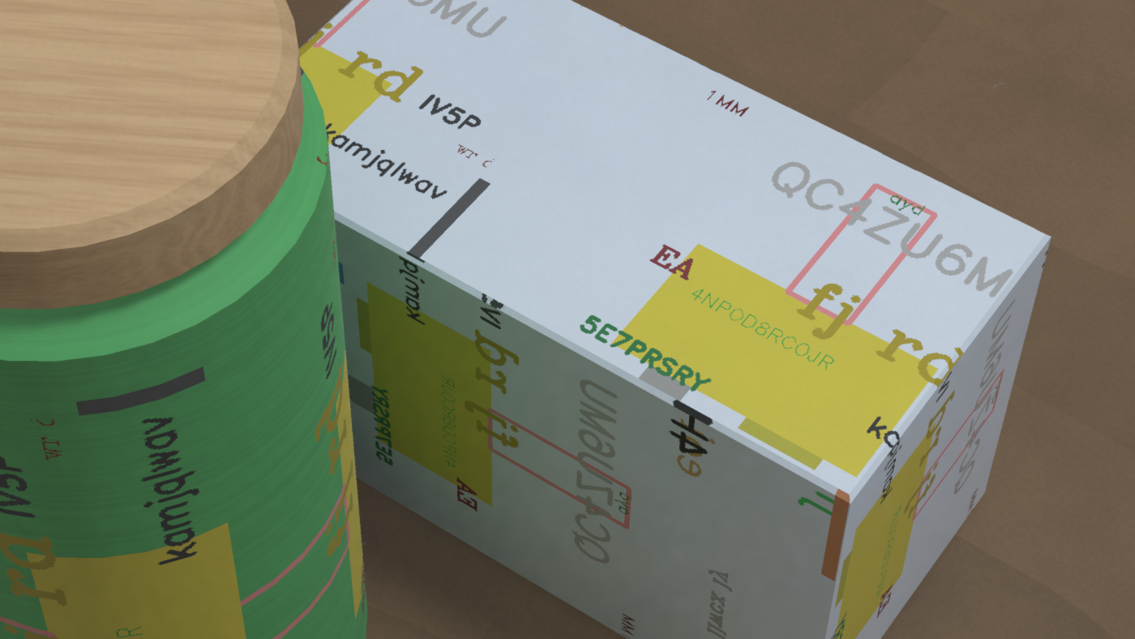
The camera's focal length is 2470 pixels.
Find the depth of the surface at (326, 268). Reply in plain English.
The estimated depth of the surface at (326, 268) from the camera is 34.3 cm.
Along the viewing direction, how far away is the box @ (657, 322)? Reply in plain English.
The z-distance from the camera to the box @ (657, 322) is 38.5 cm.
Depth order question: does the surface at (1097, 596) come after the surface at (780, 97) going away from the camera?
no
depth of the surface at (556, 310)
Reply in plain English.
The picture puts the surface at (556, 310) at a depth of 38.6 cm.
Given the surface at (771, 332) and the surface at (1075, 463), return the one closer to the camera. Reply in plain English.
Of the two, the surface at (771, 332) and the surface at (1075, 463), the one nearest the camera is the surface at (771, 332).
